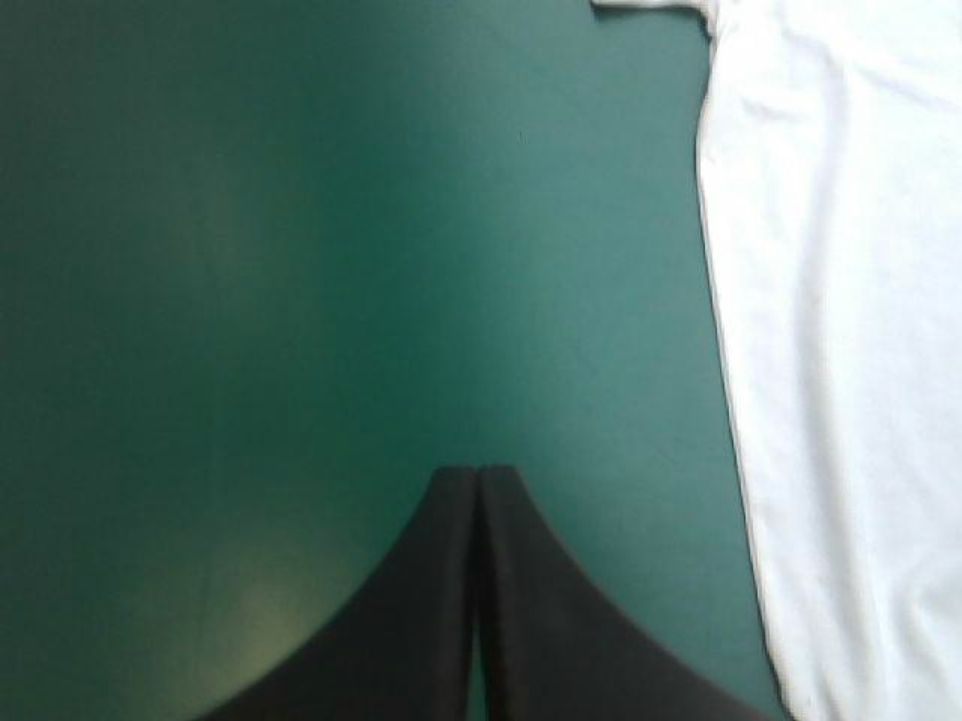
Input: Measure how far the T-shirt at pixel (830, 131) sits above or below the gripper's centerline in the wrist view.
(A) 1.0 inches down
(B) 1.0 inches up
Output: B
Input: How far across, left or right, is the T-shirt from the jaws?
(A) 7.5 inches to the right
(B) 7.5 inches to the left
Output: A
Input: Suppose you drive the end effector forward by 25 inches. Would you still come up short of the T-shirt?
(A) Yes
(B) No
Output: B
